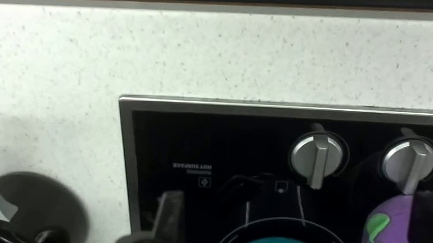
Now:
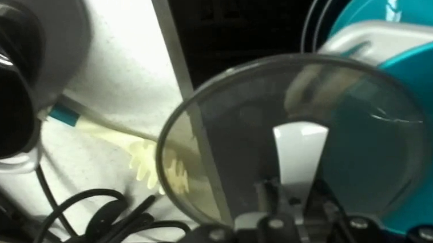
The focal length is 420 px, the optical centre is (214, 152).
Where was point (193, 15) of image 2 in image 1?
hidden
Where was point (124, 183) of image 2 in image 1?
out of view
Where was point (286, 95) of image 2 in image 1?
out of view
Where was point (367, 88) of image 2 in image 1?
out of view
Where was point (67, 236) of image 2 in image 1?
out of view
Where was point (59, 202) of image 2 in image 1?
out of view
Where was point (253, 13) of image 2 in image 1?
out of view
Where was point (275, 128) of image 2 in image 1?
out of view
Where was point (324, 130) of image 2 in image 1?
out of view
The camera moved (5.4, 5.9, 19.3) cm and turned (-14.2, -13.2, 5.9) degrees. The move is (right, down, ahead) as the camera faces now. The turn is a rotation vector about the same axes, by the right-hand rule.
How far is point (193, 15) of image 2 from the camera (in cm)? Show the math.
In image 1: hidden, so can't triangulate
Estimated depth ≈ 23.7 cm
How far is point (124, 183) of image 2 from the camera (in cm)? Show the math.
In image 1: out of view, so can't triangulate
Estimated depth ≈ 37.1 cm
